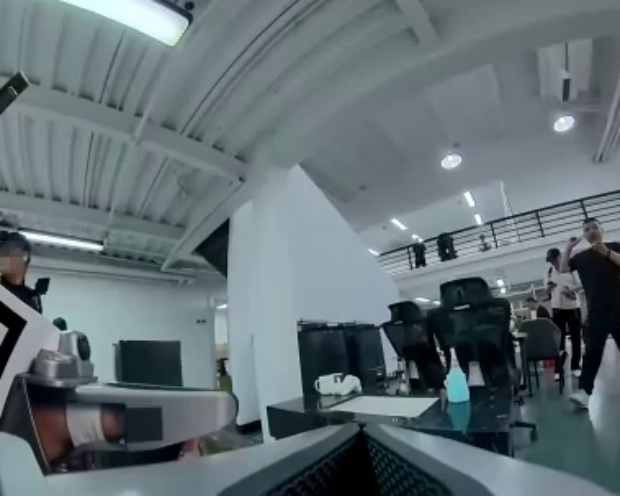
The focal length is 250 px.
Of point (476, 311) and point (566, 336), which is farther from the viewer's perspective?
point (566, 336)

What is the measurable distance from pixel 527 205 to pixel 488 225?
1.150 meters

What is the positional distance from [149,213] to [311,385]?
2.880 m

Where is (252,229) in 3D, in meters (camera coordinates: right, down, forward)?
(-0.445, -0.144, 1.998)

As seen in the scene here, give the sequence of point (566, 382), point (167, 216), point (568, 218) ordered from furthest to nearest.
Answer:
point (568, 218)
point (167, 216)
point (566, 382)

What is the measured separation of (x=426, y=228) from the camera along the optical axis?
6.798 m

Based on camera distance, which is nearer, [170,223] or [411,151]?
[170,223]

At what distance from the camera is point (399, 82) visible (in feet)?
4.567

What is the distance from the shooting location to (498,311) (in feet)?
3.506

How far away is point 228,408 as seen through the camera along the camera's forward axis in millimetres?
140

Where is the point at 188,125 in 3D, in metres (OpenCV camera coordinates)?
(-0.994, -1.009, 1.977)

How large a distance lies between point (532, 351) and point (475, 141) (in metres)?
5.169

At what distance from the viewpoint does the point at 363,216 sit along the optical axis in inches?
293.34

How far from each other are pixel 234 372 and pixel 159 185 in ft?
6.852

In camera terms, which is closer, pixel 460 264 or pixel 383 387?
pixel 383 387

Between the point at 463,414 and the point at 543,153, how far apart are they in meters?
7.078

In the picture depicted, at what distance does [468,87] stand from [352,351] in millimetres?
5081

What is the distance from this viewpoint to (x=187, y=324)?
4.428 m

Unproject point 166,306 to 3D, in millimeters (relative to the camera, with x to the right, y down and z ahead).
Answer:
(-2667, 955, 4325)

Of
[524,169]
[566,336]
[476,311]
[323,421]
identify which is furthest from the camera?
[524,169]

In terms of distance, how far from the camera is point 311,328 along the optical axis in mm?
2029

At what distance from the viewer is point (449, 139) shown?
16.683 feet

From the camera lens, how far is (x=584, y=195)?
3696 mm
